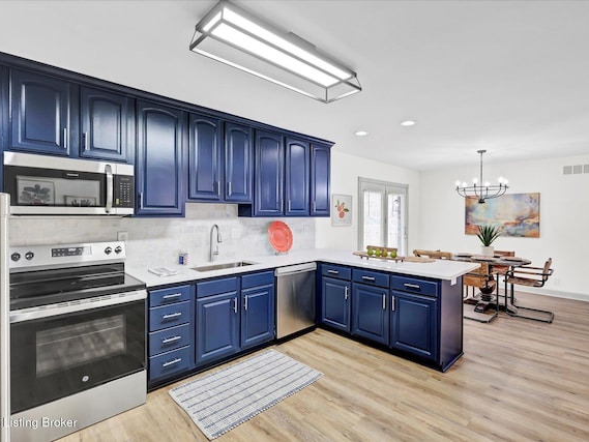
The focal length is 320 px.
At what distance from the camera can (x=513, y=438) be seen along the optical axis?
206cm

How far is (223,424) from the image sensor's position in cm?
216

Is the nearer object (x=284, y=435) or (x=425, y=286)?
(x=284, y=435)

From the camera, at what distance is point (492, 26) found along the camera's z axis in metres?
1.75

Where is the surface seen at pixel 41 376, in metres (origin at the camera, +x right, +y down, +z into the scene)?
(-1.57, 0.96, 1.96)

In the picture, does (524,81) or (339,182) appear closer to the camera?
(524,81)

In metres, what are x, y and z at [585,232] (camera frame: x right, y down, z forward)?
(4.84, 0.19, 5.32)

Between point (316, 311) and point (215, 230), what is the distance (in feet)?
5.10

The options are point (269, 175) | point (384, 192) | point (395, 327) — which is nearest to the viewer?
point (395, 327)

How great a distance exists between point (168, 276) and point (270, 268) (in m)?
1.07

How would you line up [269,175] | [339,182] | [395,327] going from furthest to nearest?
[339,182] > [269,175] > [395,327]

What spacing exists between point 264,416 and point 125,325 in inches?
46.8

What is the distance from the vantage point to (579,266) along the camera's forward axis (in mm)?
5381

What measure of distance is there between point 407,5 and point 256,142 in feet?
7.33

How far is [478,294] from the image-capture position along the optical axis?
5.64m

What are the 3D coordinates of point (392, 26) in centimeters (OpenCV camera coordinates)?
(54, -107, 175)

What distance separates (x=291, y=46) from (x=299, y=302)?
2.68 metres

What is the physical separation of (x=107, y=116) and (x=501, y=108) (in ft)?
11.5

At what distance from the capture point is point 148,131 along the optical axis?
2732 mm

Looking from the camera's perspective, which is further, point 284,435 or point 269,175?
point 269,175

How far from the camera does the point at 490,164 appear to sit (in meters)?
6.20

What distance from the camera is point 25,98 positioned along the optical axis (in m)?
2.15

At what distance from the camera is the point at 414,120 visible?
11.3ft
